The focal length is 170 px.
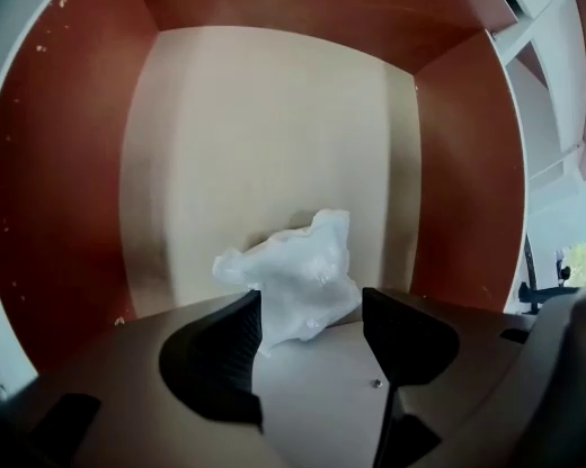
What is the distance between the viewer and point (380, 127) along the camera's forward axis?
0.391 feet

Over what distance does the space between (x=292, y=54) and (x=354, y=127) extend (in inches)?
3.48

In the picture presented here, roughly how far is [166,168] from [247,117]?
2.76 inches

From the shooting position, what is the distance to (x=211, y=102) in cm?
10.0

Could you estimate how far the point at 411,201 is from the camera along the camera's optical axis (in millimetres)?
131

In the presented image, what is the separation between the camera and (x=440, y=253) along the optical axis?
11.5 cm

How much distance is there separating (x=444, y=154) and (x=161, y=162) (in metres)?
0.23

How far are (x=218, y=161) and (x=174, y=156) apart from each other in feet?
0.11

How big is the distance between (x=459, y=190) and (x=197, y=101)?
21.5 cm

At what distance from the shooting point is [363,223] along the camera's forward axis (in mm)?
128

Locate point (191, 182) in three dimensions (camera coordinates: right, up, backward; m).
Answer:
(-0.072, 0.034, -0.107)

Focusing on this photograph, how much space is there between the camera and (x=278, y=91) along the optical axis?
105 millimetres

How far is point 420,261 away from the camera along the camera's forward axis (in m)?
0.14

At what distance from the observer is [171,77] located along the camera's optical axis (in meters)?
0.09

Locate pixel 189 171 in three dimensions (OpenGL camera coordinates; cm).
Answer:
(-7.4, 4.2, -10.6)

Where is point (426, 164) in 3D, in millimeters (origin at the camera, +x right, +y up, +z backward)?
(123, 61, -121)

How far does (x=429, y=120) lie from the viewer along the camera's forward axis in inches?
4.21

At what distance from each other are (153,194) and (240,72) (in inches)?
4.57
